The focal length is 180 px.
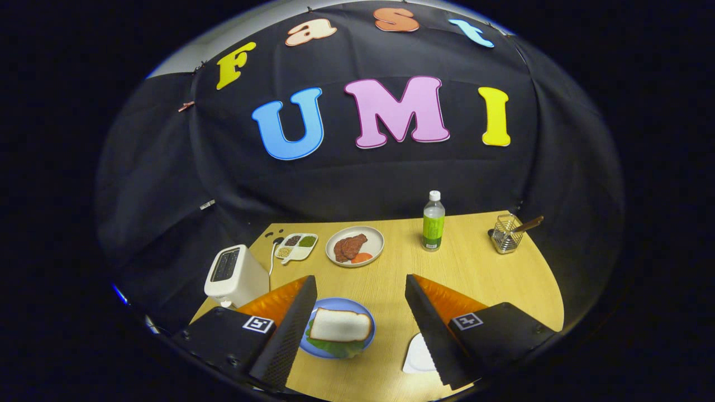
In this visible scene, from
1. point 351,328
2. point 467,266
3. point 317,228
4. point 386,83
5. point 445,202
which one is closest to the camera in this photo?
point 351,328

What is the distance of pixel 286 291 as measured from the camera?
0.111m

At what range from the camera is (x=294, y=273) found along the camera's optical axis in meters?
0.547

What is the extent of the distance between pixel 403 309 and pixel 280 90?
97.5cm

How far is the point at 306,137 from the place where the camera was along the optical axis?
0.658 m

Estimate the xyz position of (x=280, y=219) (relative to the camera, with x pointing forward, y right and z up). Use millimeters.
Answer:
(948, -452, -73)

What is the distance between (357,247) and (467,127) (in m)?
0.651

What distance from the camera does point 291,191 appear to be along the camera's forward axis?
82.1 cm

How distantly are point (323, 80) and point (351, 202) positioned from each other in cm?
60.7

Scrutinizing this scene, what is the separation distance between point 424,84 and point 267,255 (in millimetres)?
968

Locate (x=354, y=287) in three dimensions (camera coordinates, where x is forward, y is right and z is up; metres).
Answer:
(0.464, -0.019, -0.253)

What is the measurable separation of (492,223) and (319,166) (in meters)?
0.747

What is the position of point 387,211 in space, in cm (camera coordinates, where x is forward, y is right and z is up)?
(79.4, 11.3, -1.5)

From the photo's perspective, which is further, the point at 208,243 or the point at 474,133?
the point at 208,243

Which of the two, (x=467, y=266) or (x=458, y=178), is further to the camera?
(x=458, y=178)

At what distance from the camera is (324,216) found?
86.9cm

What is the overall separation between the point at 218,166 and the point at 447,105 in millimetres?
1195

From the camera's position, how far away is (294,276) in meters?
0.534

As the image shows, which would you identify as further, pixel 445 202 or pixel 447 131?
pixel 445 202

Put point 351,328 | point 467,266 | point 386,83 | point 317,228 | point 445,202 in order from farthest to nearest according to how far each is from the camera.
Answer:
1. point 317,228
2. point 445,202
3. point 386,83
4. point 467,266
5. point 351,328

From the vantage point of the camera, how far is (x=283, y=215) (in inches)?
36.49

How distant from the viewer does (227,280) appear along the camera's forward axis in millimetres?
319

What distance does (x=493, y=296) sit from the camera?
0.317 m
